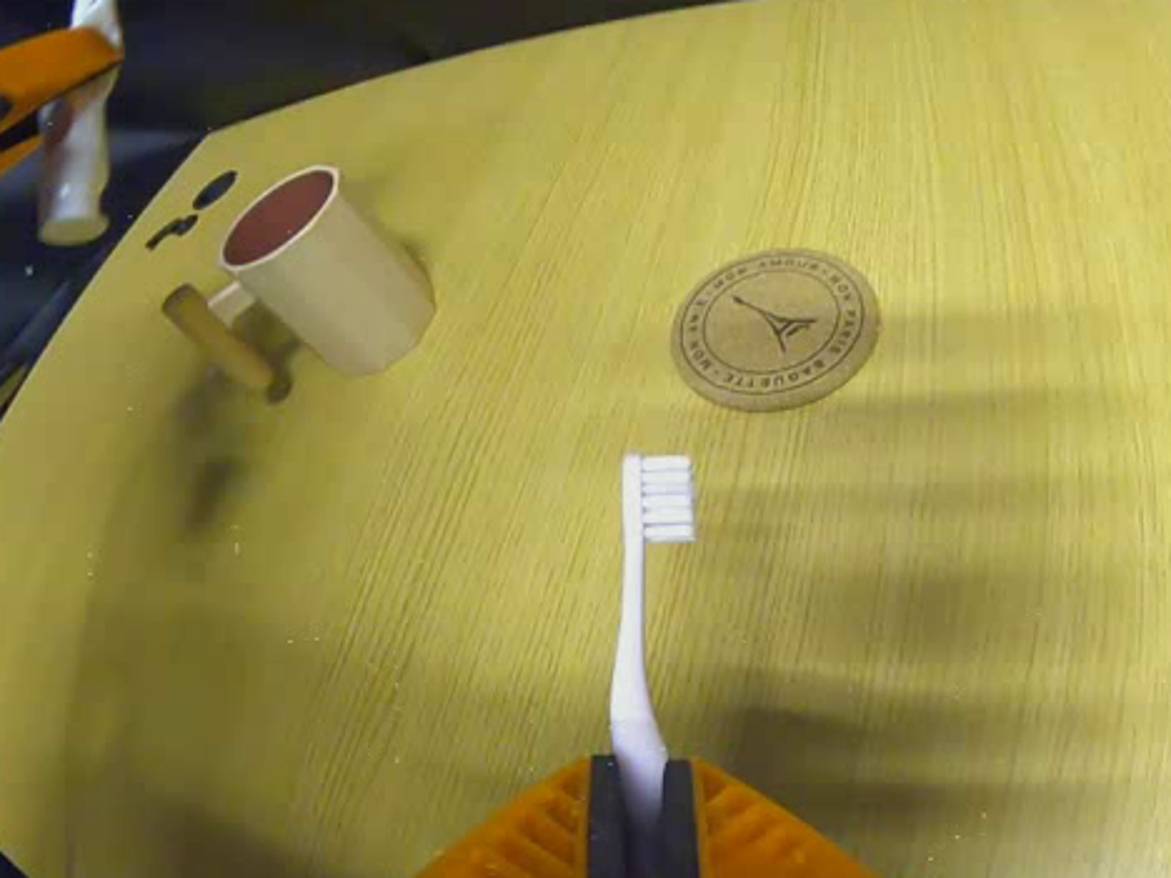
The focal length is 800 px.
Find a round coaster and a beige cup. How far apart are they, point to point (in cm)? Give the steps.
Round coaster: at (776, 323), depth ≈ 35.0 cm
Beige cup: at (311, 261), depth ≈ 36.6 cm
Gap across the image ≈ 22.3 cm
Depth gap = 36.6 - 35.0 = 1.6 cm
Total distance = √(gap across the image² + depth gap²) = √(22.3² + 1.6²) = 22.4 cm
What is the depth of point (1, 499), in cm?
54.0
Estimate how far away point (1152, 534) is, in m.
0.23
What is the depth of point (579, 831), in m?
0.11
